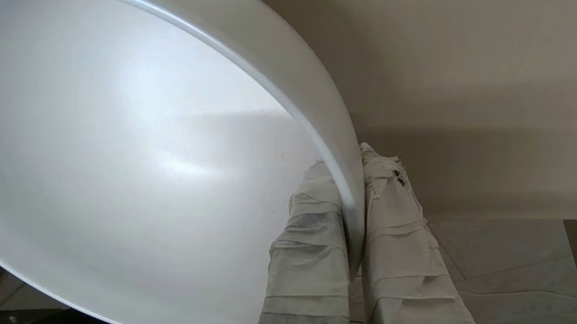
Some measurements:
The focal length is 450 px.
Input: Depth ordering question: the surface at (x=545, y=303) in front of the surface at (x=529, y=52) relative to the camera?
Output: no
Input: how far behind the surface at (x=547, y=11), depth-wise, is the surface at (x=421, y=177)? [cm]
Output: approximately 4.8cm
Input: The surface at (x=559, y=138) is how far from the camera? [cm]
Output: approximately 14.9cm
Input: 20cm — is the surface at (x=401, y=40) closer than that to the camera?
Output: yes
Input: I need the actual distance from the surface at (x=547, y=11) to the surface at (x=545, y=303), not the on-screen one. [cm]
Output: approximately 162.9cm
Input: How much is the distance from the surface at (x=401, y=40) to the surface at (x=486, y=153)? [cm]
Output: approximately 5.4cm
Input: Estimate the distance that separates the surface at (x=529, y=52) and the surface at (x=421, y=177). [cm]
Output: approximately 5.9cm
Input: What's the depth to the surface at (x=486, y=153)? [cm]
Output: approximately 15.9cm
